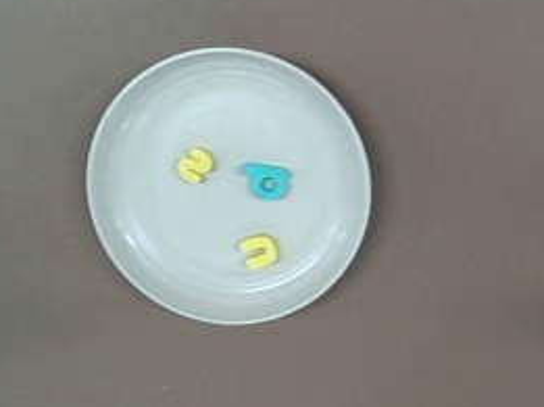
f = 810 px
How wide is the beige plate, so I know how far to open the claw? 7.8 inches
